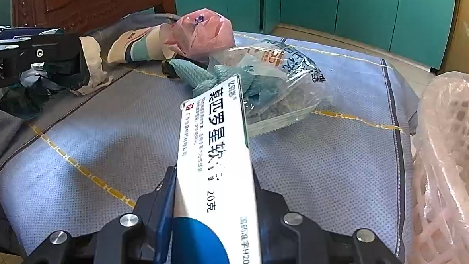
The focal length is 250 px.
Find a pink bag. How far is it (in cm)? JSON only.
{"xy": [203, 32], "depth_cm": 25.9}
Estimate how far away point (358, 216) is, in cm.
12.0
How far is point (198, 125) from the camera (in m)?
0.125
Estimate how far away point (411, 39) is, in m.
1.146
